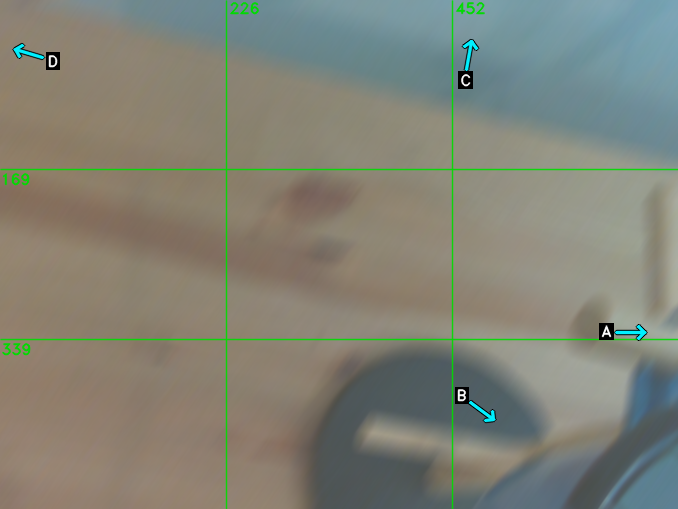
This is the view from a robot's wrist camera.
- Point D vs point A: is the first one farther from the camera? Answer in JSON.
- {"estimate": true}
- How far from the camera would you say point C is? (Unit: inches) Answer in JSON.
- {"estimate_in": 34.4}
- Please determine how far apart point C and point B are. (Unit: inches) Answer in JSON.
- {"estimate_in": 22.0}
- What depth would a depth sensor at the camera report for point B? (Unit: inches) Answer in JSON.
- {"estimate_in": 17.7}
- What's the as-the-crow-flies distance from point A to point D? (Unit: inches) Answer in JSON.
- {"estimate_in": 17.6}
